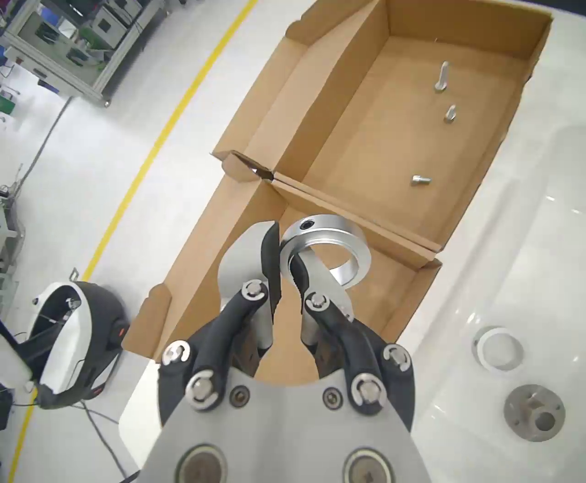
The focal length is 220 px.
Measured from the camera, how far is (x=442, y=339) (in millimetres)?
237

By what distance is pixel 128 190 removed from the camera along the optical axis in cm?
171.7

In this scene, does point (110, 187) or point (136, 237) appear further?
point (110, 187)

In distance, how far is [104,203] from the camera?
1.813m

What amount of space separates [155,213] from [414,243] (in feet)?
5.617

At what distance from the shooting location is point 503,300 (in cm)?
22.3

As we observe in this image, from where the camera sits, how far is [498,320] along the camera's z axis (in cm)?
22.1

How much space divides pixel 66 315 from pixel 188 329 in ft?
5.187

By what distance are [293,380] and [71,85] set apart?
3.098 metres

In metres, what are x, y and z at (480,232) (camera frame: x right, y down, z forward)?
(0.225, -0.014, 0.242)

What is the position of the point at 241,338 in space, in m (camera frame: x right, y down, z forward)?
(-0.016, 0.034, 0.079)

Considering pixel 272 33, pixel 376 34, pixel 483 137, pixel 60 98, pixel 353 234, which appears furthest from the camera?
pixel 60 98

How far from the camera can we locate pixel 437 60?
0.297 metres

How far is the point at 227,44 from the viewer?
5.344 ft

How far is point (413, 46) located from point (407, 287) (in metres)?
0.368

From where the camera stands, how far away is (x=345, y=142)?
330 millimetres

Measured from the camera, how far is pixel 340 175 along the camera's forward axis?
0.323 metres

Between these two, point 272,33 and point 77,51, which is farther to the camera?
point 77,51

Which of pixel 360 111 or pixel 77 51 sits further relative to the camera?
pixel 77 51

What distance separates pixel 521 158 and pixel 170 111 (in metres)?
2.150

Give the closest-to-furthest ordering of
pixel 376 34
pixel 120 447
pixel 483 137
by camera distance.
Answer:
pixel 483 137
pixel 376 34
pixel 120 447

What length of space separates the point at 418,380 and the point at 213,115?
70.71 inches

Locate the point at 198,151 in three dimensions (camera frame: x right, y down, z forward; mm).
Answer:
(-603, -646, 1501)
